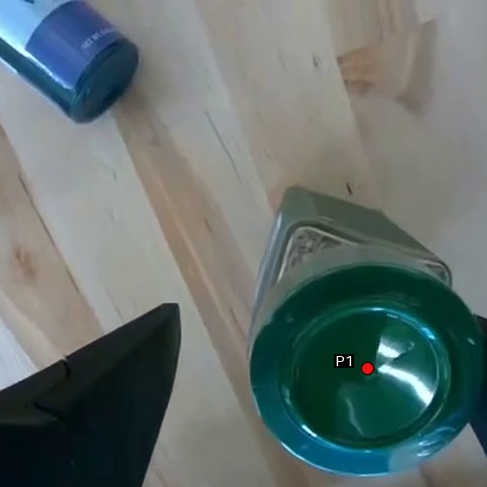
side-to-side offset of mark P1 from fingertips Should be 0.7 centimeters to the right.
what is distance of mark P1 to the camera Close to 7.8 centimeters.
